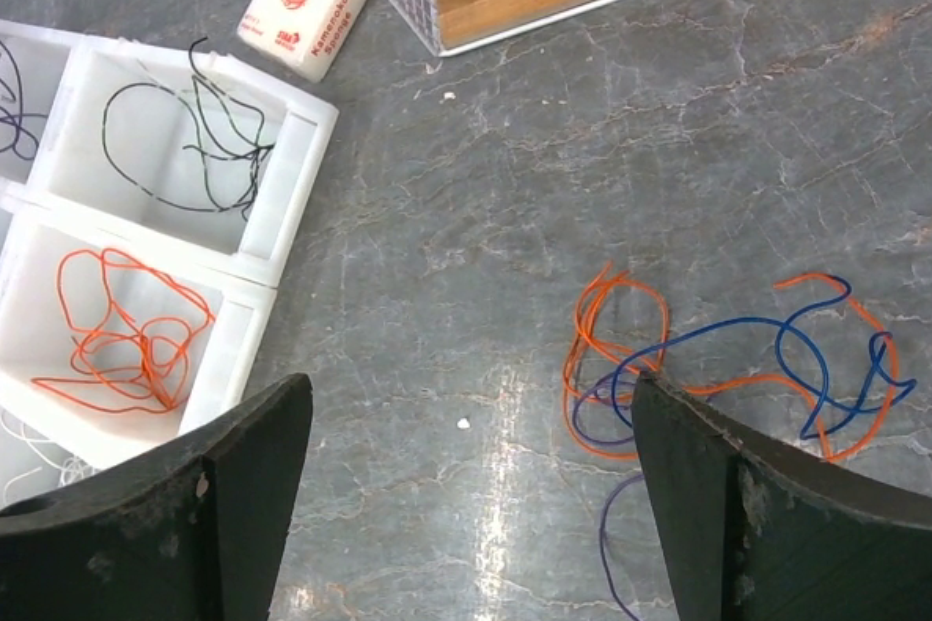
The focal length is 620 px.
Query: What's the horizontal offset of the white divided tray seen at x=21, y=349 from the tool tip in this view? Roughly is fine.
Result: 31 cm to the left, more or less.
